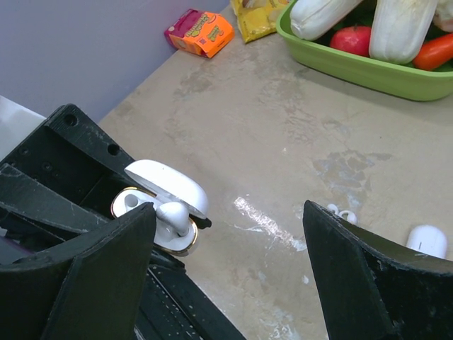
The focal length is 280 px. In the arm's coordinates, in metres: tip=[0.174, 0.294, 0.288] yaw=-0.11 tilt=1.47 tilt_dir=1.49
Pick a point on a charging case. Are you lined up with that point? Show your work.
Charging case: at (168, 185)
Where the gripper would land if lowered vertically: (291, 297)
Error right in the image ≈ -0.028 m
Error up in the image ≈ 0.009 m
Image right, in the arm's axes = (cos(yaw), sin(yaw)) = (cos(-0.11), sin(-0.11)) = (0.994, -0.110)
Image up, in the arm's axes = (-sin(yaw), cos(yaw)) = (0.110, 0.994)
Move = error right · image right + error up · image up = -0.028 · (0.994, -0.110) + 0.009 · (0.110, 0.994) = (-0.027, 0.012) m
Goal = tip + move = (0.174, 0.294) + (-0.027, 0.012) = (0.147, 0.306) m
Distance to move = √((-0.027)² + 0.012²) = 0.030 m
Lined up (within 0.02 m)? 0.030 ≥ 0.02, so no
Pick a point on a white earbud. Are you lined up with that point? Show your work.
White earbud: at (173, 212)
Where the gripper would land if lowered vertically: (291, 297)
Error right in the image ≈ -0.026 m
Error up in the image ≈ -0.005 m (measured in the arm's xy plane; from this camera angle, the point appears above the landing spot)
Image right, in the arm's axes = (cos(yaw), sin(yaw)) = (cos(-0.11), sin(-0.11)) = (0.994, -0.110)
Image up, in the arm's axes = (-sin(yaw), cos(yaw)) = (0.110, 0.994)
Move = error right · image right + error up · image up = -0.026 · (0.994, -0.110) + (-0.005) · (0.110, 0.994) = (-0.026, -0.002) m
Goal = tip + move = (0.174, 0.294) + (-0.026, -0.002) = (0.148, 0.292) m
Distance to move = √((-0.026)² + (-0.002)²) = 0.026 m
Lined up (within 0.02 m)? 0.026 ≥ 0.02, so no
